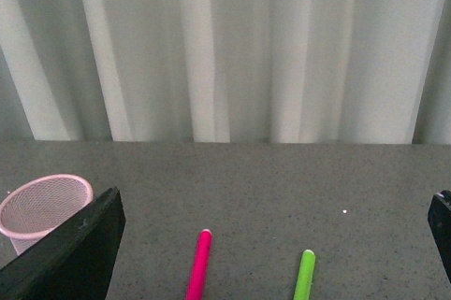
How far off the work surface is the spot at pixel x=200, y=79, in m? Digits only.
0.118
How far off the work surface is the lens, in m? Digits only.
0.361
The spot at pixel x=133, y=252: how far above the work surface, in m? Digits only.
0.000
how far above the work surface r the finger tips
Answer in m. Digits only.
0.291
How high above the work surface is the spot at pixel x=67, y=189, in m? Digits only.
0.087
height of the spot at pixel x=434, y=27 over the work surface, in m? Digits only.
0.205
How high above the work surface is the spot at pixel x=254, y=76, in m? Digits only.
0.098
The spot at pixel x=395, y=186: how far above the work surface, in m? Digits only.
0.000
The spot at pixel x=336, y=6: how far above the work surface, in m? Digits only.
0.225
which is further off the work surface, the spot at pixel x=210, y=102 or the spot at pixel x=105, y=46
spot at pixel x=105, y=46
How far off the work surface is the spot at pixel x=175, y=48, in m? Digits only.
0.149
